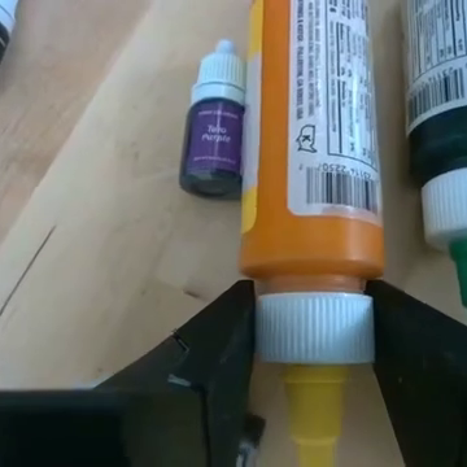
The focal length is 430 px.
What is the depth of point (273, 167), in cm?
9.7
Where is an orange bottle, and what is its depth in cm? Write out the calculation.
Location: (313, 239)
Edges: (243, 232), (382, 232)
Span in pixels = 382 - 243 = 139 px
Real span ~ 3.2 cm
Depth = focal length * real span / span in pixels = 430 * 3.2 / 139 = 9.9 cm
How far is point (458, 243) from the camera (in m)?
0.099
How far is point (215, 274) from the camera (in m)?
0.120
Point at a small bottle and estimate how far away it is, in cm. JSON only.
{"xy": [212, 157], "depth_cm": 11.1}
